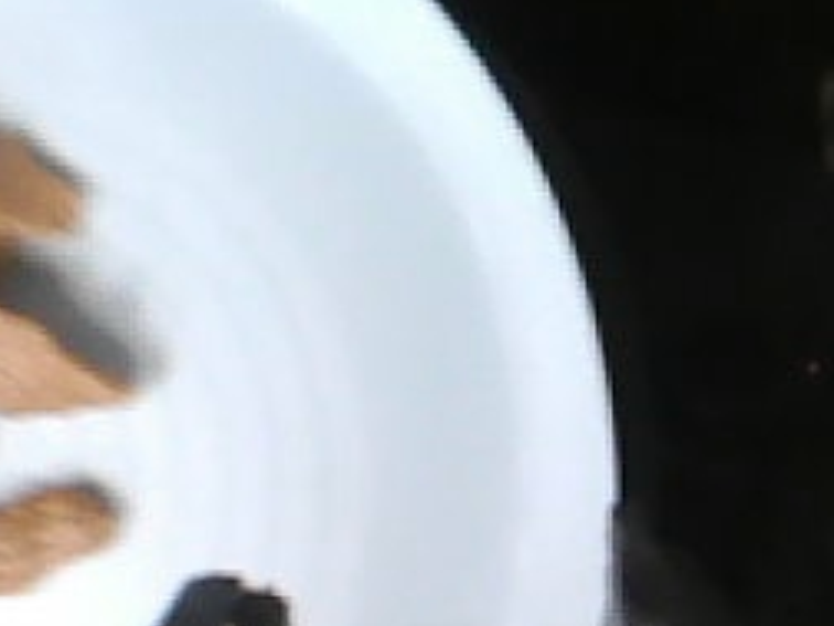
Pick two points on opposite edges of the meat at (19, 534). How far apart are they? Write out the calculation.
Real size ≈ 1.1 cm
Edge pixels: (5, 505), (42, 579)
Size in pixels = √((42 − 5)² + (579 − 505)²) = 83 px
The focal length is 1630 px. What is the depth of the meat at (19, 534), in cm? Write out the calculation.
Depth = focal length × real size ÷ size in pixels = 1630 × 1.1 ÷ 83 = 21.6 cm
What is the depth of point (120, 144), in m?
0.223
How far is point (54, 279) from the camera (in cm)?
22.3
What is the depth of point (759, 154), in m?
0.207
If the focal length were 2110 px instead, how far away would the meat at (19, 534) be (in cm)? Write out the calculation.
Depth = focal length × real size ÷ size in pixels = 2110 × 1.1 ÷ 83 = 28.0 cm
